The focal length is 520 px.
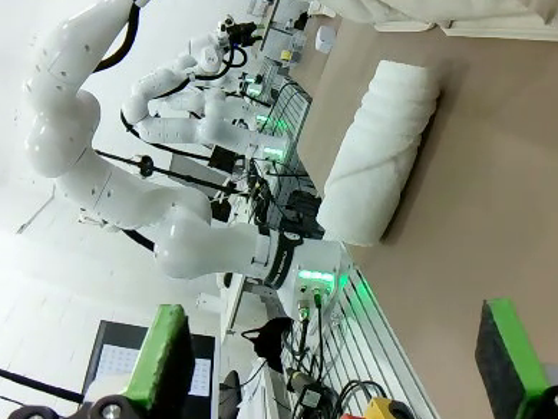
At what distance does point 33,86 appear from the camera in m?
0.770

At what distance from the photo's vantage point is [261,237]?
1093 mm

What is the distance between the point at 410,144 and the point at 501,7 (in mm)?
216

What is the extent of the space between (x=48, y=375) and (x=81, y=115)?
2.630 meters

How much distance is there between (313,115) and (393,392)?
0.645 meters

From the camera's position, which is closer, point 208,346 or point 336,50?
point 336,50

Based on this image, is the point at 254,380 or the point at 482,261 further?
the point at 254,380

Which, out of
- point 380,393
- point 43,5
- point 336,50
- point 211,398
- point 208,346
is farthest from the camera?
point 43,5

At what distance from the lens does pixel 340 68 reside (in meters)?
1.047

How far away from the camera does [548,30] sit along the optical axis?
0.358 meters

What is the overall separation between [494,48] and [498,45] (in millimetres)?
11

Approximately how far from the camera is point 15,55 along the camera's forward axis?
4463mm

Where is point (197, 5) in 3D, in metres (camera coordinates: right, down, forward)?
(-0.824, -1.940, 4.679)

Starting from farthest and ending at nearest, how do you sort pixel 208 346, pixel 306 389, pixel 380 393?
1. pixel 208 346
2. pixel 306 389
3. pixel 380 393

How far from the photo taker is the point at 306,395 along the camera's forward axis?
3.315ft

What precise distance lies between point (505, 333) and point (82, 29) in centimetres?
79.8

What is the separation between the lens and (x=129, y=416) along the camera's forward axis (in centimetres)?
9.4

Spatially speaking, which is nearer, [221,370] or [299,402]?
[299,402]

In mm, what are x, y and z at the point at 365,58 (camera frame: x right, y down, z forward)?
(151, -270, 889)

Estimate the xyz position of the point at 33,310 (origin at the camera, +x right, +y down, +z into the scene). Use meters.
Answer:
(-1.791, 0.743, 3.441)

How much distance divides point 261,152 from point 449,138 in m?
1.680

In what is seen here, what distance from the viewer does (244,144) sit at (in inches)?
88.28

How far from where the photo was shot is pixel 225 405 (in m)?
1.377
